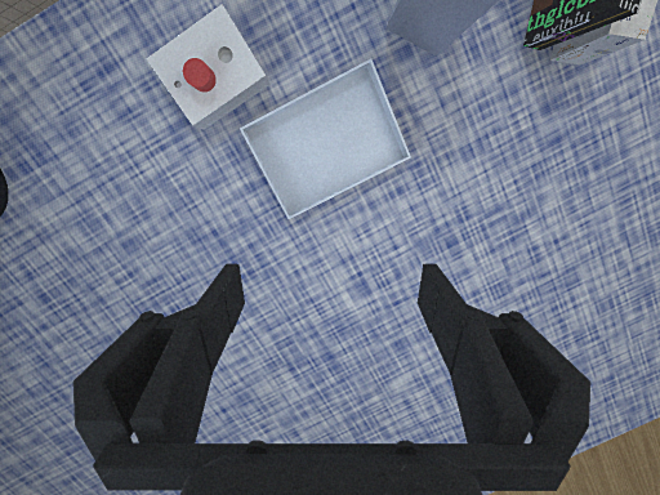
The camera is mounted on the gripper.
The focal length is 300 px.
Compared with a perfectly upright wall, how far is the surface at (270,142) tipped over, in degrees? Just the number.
90
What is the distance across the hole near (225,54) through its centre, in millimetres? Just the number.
13
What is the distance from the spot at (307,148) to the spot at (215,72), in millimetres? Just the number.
102
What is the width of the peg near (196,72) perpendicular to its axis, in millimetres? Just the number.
21
